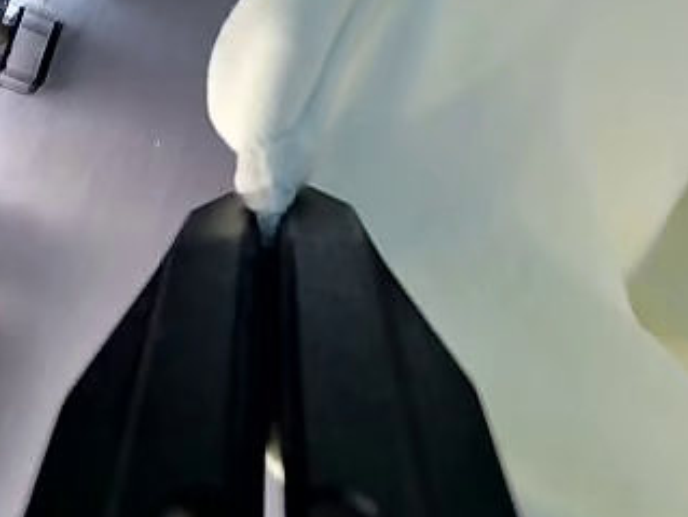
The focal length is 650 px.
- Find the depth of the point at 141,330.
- 6.7 centimeters
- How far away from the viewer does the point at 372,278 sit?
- 7.2 centimeters
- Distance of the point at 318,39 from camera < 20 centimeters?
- yes
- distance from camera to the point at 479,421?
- 6.4 centimeters
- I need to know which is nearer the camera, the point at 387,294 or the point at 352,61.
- the point at 387,294
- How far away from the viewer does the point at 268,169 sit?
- 8.6 centimeters
